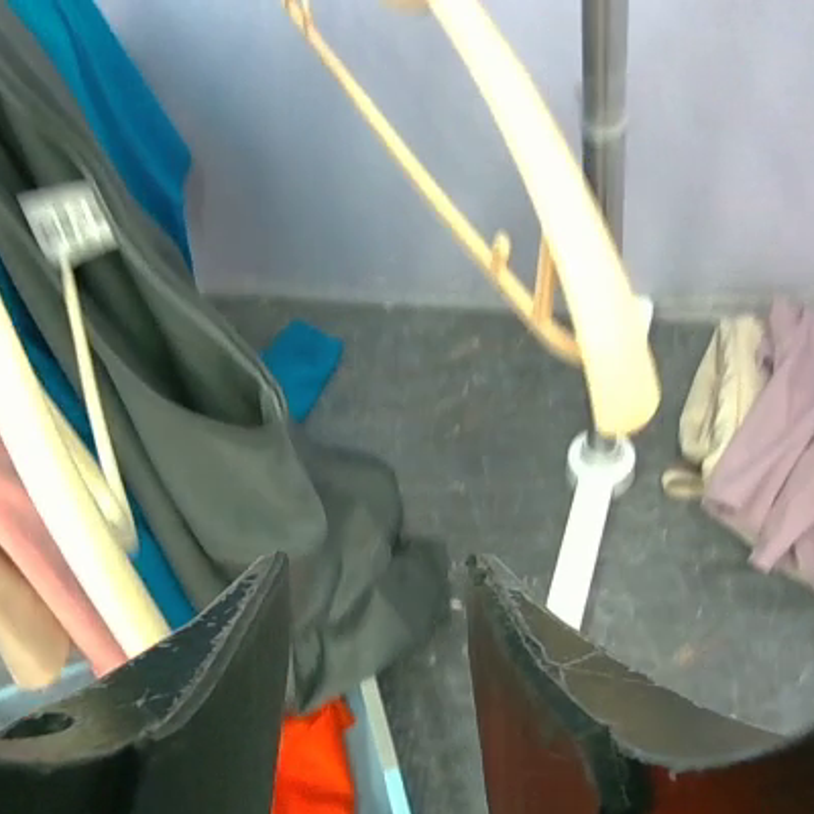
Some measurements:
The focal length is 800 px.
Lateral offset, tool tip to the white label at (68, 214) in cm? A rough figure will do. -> 12 cm to the left
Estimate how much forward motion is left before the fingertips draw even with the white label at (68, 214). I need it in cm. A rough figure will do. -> 19 cm
